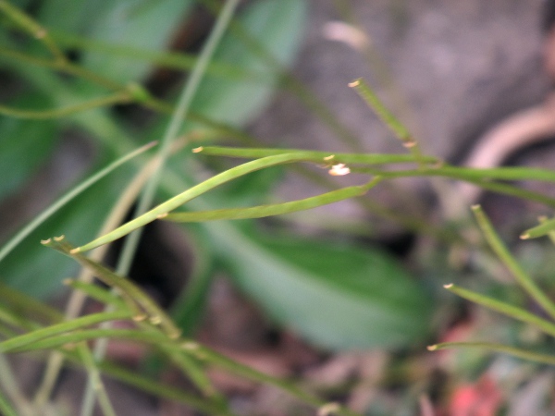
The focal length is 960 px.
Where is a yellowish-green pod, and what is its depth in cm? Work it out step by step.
Location: (191, 196)
Opposite edges: (72, 251), (303, 155)
Size in the image = √((303 − 72)² + (251 − 155)²) = 250 px
Physical size ≈ 3.0 cm
Distance = focal length × physical size / size in the image = 960 × 3.0 / 250 = 11.5 cm
